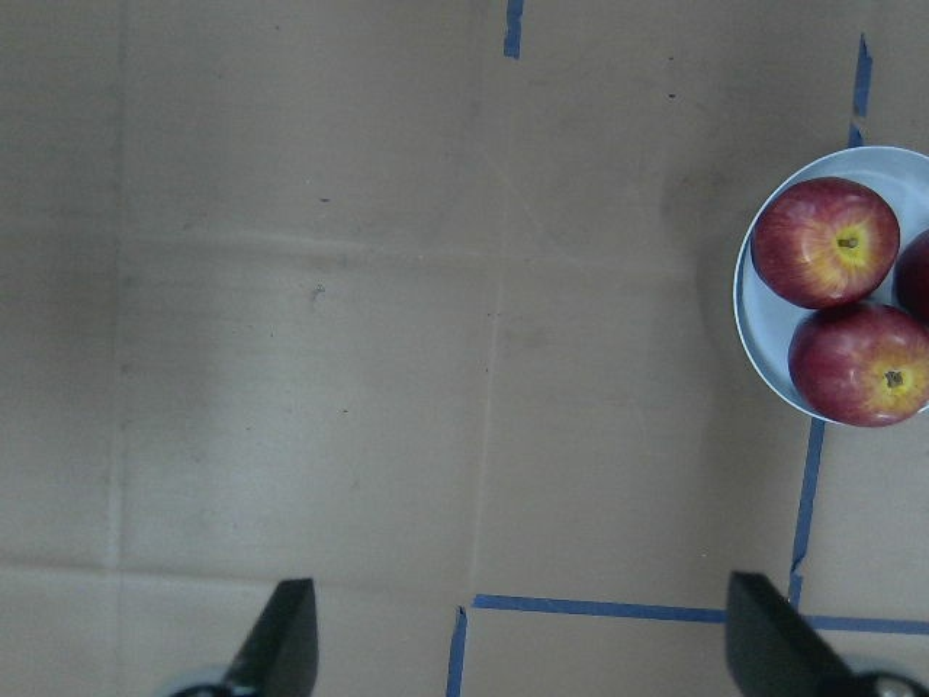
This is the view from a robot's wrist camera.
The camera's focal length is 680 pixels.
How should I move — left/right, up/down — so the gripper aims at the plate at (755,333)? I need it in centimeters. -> Centering the claw on the plate at (755,333) means moving it 18.2 centimetres to the right and 3.5 centimetres up.
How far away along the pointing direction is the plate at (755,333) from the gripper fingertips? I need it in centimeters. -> Along where the gripper points, the separation between its tips and the plate at (755,333) is 30.3 centimetres.
